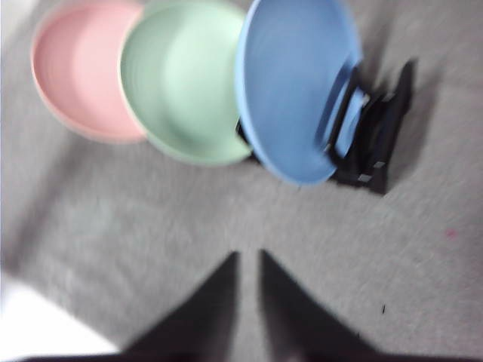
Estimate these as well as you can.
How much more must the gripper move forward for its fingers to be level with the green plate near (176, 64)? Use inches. 12.9 inches
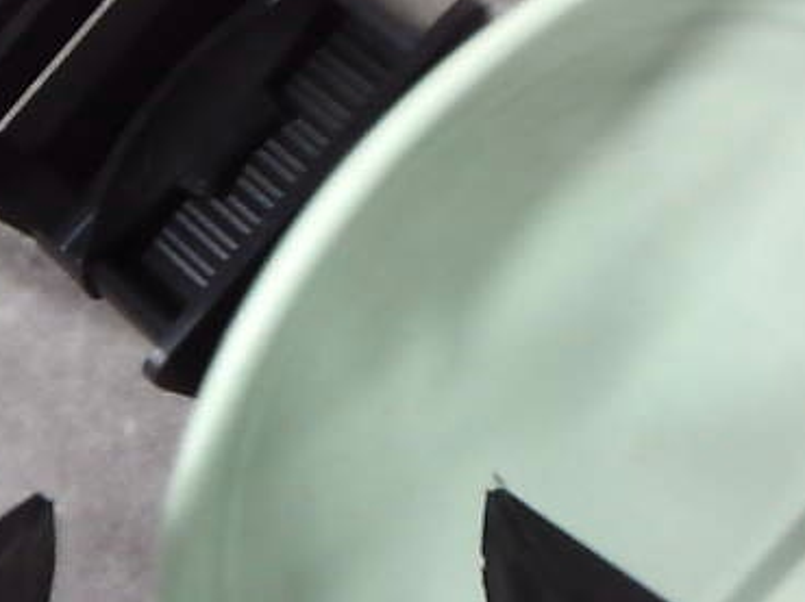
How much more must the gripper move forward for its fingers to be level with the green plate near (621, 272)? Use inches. 1.8 inches
